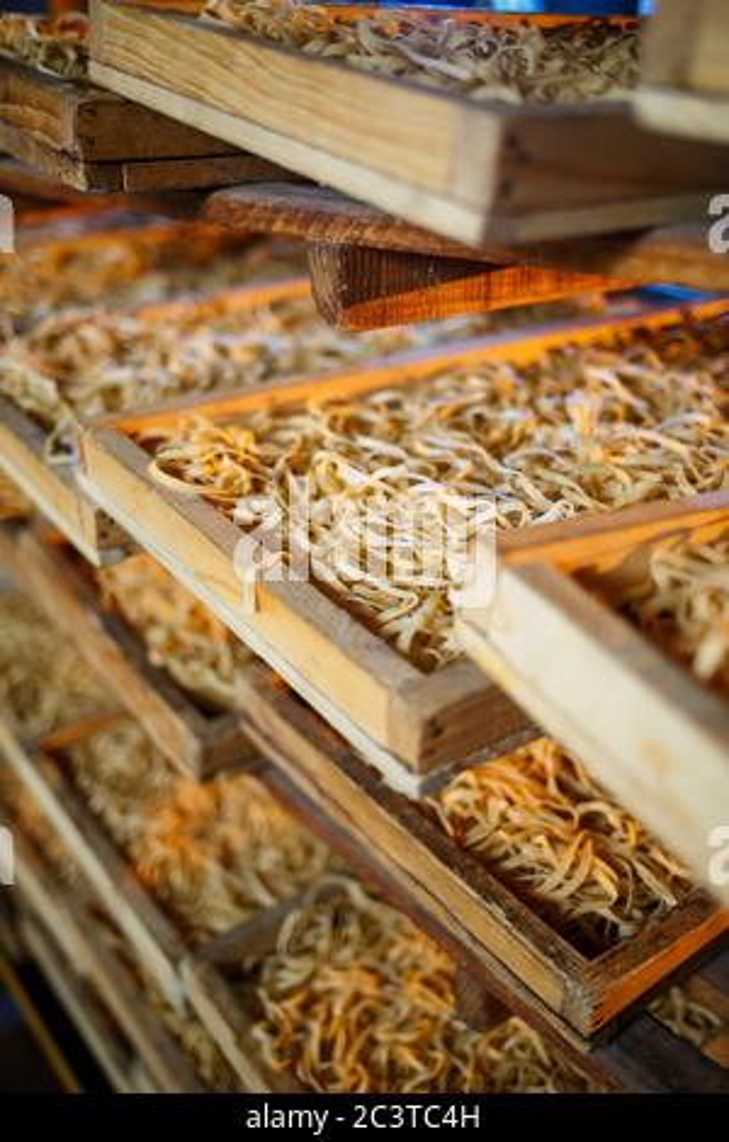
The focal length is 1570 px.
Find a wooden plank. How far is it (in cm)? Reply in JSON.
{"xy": [426, 285], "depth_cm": 121.5}
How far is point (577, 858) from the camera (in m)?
1.232
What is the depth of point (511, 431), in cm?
136.1
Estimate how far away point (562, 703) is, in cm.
96.2
